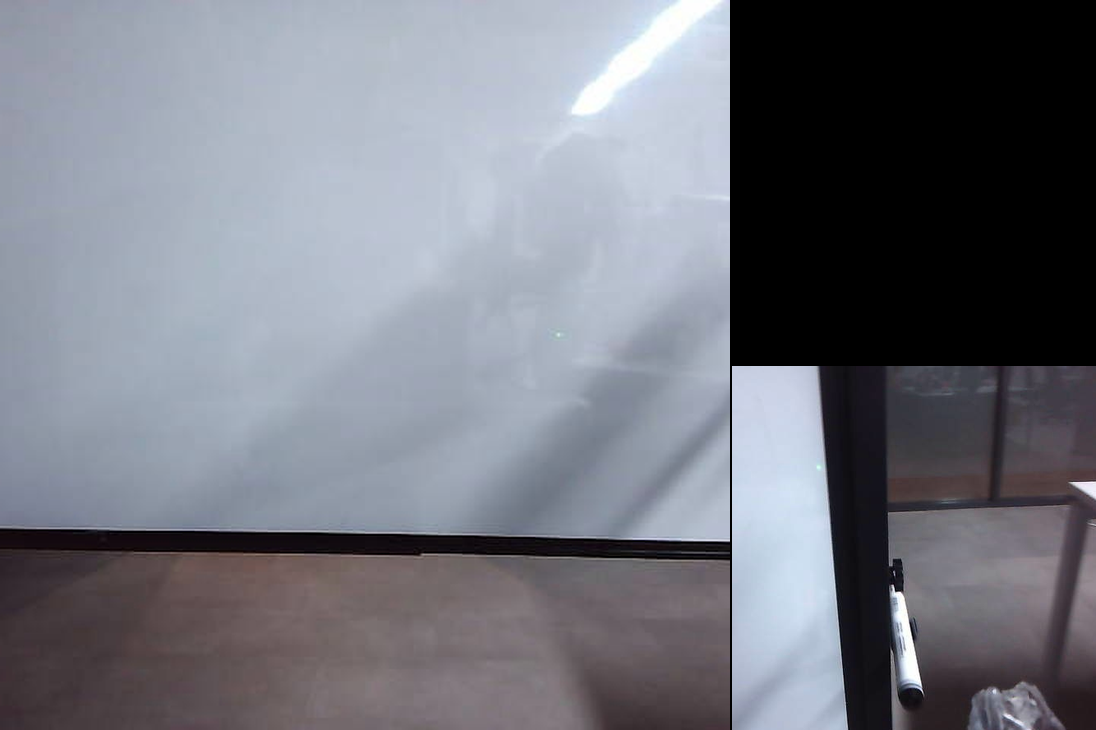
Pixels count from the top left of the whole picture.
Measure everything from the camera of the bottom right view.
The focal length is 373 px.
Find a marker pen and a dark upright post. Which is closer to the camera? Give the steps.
Marker pen: pixel (904, 649), depth: about 25.7 cm
Dark upright post: pixel (859, 530), depth: about 23.4 cm
Comparison: 23.4 < 25.7
Closer: dark upright post
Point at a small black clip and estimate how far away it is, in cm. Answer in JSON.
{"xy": [896, 574], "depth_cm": 25.6}
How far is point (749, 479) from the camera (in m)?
0.230
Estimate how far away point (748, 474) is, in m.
0.229
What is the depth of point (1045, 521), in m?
2.759
